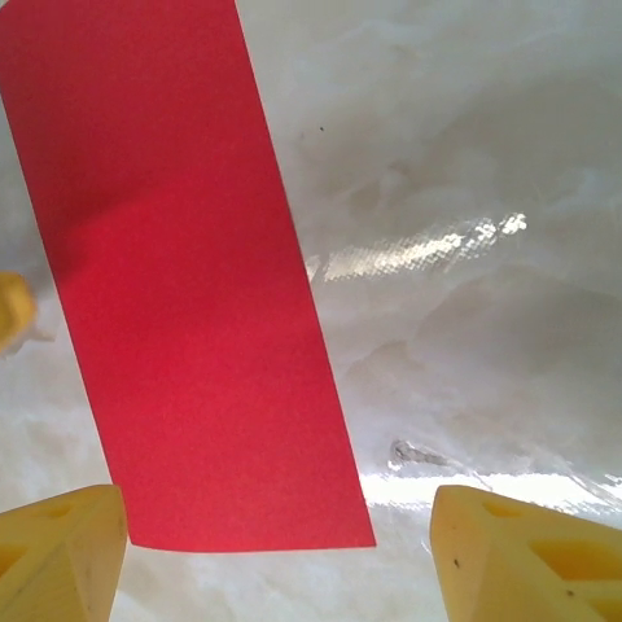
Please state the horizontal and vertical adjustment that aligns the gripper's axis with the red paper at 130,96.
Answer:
left by 45 mm / up by 66 mm
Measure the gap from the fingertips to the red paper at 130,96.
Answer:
roughly 127 mm
